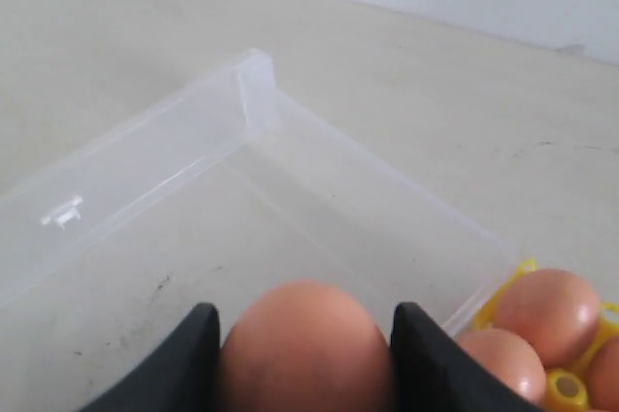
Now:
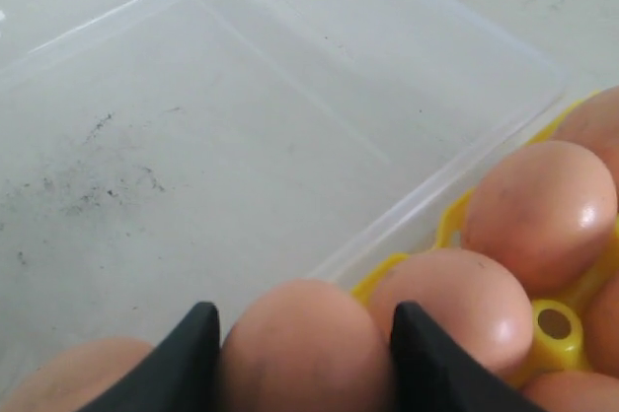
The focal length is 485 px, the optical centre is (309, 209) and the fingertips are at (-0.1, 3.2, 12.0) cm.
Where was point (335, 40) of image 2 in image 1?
[341, 198]
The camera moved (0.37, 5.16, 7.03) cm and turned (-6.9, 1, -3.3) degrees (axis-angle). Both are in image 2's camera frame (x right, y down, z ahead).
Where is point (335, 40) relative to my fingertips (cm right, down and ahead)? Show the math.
In image 1: (341, 198)
Lens distortion: small
With the camera's turn undone = (341, 198) rotated by (6.9, -1, 3.3) degrees = (335, 141)
Shift in y = 141 - 40 = 101 px
Pixels from centre = 141 - 209 = -68 px
Depth = (focal length * move down - pixels from centre * move ahead) / shift = (485 * 5.16 - (-68) * 7.03) / 101 = (2502.6 - (-478.04)) / 101 = 2980.64 / 101 = 29.5 cm
Right of the camera = (x - centre x) * depth / focal length = (335 - 309) * 29.5 / 485 = 1.6 cm
Down from the camera = (y - centre y) * depth / focal length = (40 - 209) * 29.5 / 485 = -10.3 cm
Offset = (right, down, depth) - fingertips = (1.6, -10.3, 29.5) - (-0.1, 3.2, 12.0) = (1.7, -13.5, 17.5) cm
Between the fingers? no
